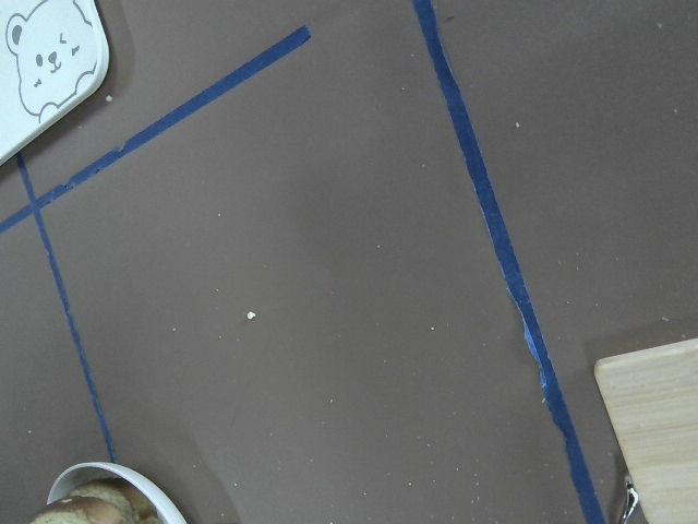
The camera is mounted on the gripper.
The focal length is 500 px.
3D distance between the point at (240, 110) and the point at (225, 35) (mm): 53
measured depth of the point at (478, 79) (mm): 280
farther one between the point at (240, 110) and the point at (36, 406): point at (36, 406)
the point at (225, 35) depth (from camera) (mm): 351
